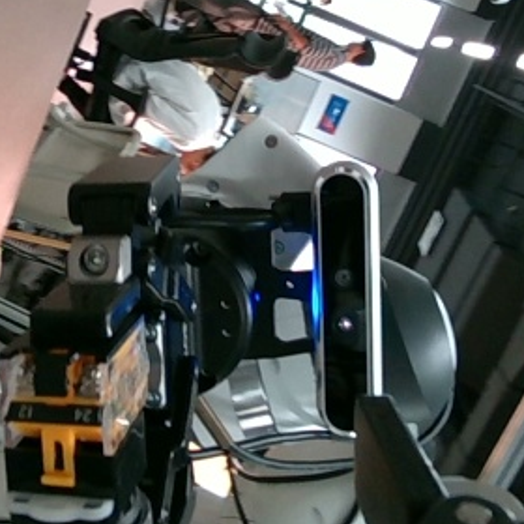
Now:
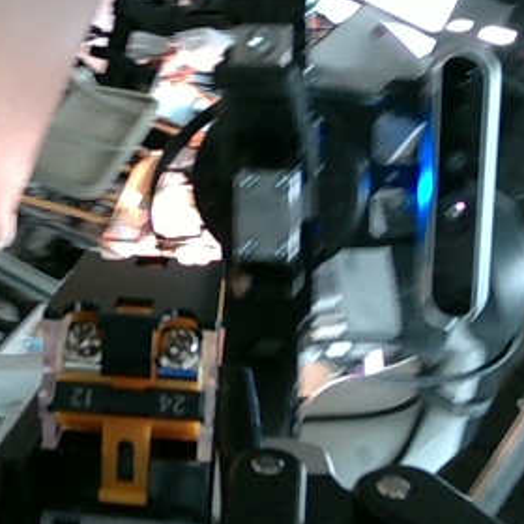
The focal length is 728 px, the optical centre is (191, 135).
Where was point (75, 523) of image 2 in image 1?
moved
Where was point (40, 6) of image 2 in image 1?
[13, 50]
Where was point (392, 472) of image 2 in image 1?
on the gripper
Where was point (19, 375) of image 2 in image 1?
hidden
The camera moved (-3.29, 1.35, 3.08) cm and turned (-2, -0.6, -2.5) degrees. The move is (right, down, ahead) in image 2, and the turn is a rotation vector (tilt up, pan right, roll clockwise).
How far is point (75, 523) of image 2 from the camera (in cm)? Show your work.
In image 1: it moved, so can't triangulate
Depth ≈ 13.5 cm
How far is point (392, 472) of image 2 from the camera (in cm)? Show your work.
In image 1: it moves with the camera, so can't triangulate
Depth ≈ 11.1 cm
